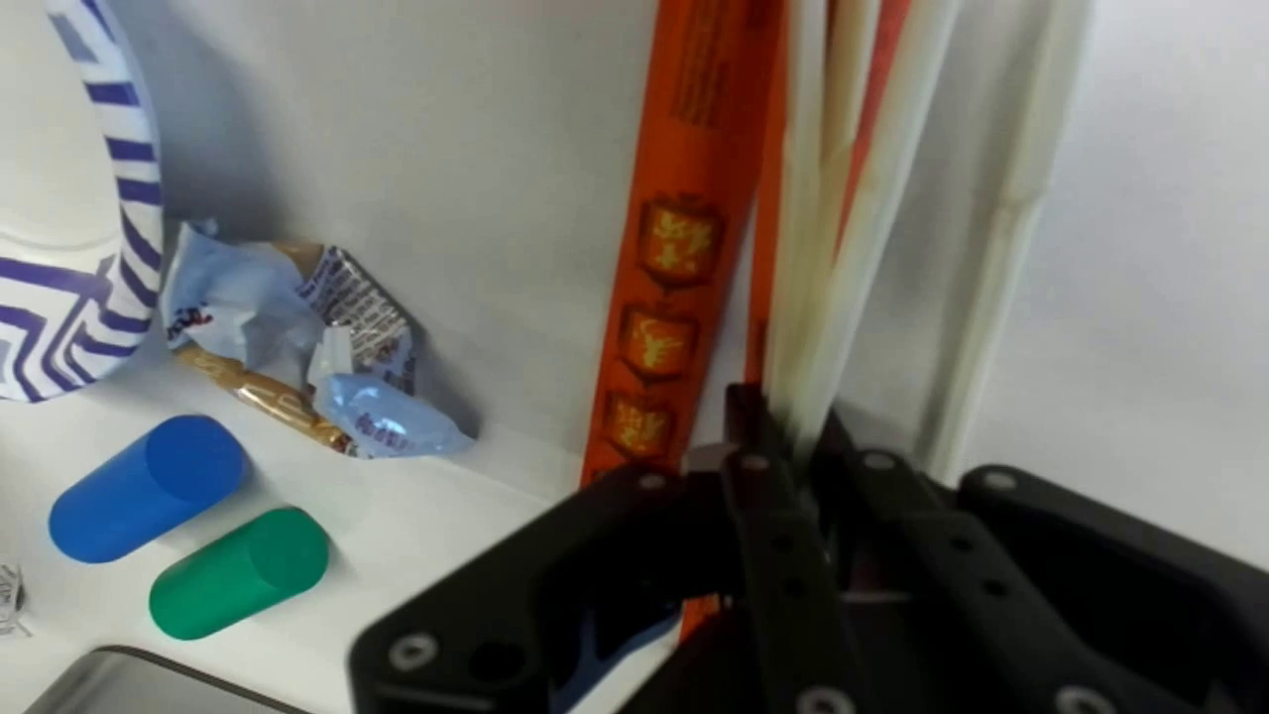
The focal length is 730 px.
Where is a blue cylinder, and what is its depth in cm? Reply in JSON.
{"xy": [150, 485], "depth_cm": 21.5}
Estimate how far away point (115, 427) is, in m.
0.247
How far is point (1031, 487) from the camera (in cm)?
11.9
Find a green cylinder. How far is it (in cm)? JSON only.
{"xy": [238, 575], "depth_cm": 23.0}
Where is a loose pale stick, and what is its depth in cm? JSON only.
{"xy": [1010, 208], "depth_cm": 15.8}
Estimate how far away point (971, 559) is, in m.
0.095
